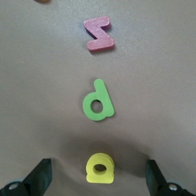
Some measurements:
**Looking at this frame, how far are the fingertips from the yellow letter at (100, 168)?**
1.3 cm

